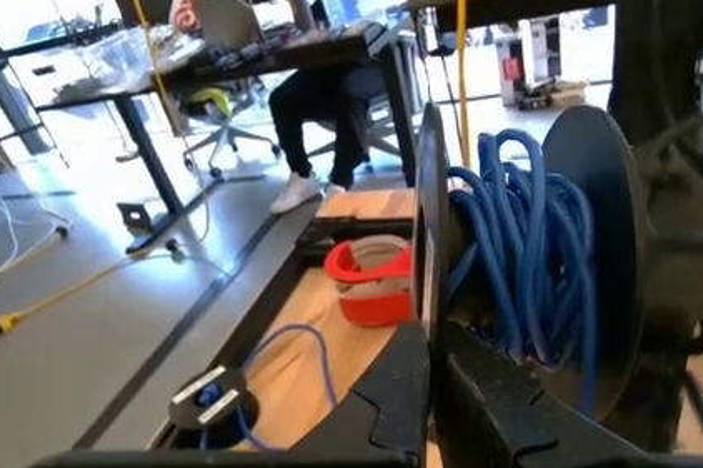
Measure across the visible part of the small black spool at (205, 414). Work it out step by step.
Physical span ≈ 6.3 cm
Endpoints: (176, 429), (248, 393)
Span in the image = sqrt((248 - 176)^2 + (429 - 393)^2) = 80 px
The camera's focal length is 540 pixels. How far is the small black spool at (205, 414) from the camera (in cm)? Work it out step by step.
Depth = focal length * physical span / span in the image = 540 * 6.3 / 80 = 42.5 cm
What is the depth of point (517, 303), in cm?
12.3
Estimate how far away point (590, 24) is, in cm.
309.5
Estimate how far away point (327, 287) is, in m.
0.607
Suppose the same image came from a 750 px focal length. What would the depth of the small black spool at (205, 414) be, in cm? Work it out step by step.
Depth = focal length * physical span / span in the image = 750 * 6.3 / 80 = 59.1 cm
